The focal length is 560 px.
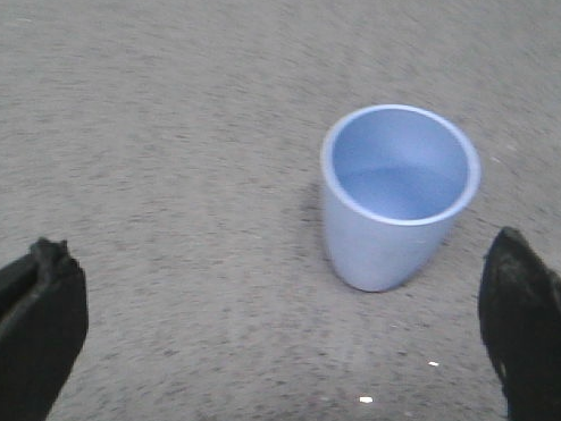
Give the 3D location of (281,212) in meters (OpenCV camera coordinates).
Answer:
(0.000, 0.002, 0.392)

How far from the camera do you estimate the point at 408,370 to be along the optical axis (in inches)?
13.04

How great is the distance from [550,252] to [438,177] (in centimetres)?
11.6

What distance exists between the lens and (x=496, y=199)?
396 mm

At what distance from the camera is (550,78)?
0.465m

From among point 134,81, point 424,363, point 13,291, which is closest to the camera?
point 13,291

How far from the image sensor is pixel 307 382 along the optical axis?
0.328 m

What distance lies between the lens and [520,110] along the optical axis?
1.460 feet

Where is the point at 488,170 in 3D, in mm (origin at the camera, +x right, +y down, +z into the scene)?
(155, -30, 410)

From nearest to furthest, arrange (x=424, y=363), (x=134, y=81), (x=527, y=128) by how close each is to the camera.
(x=424, y=363) → (x=527, y=128) → (x=134, y=81)

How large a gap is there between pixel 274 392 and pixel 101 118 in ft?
0.824

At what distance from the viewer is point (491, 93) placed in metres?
0.456

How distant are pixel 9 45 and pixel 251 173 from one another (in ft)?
0.840

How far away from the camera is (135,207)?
1.296ft

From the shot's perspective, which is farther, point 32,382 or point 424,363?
point 424,363

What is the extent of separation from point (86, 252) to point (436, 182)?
9.00 inches

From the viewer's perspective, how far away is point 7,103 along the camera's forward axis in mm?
451

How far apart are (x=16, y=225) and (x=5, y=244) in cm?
1.5

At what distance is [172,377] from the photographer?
331 millimetres

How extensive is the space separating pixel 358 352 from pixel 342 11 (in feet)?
1.073

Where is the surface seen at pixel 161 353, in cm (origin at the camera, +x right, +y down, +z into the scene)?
(-6.9, 8.3, 33.8)

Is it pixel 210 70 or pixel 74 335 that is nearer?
pixel 74 335
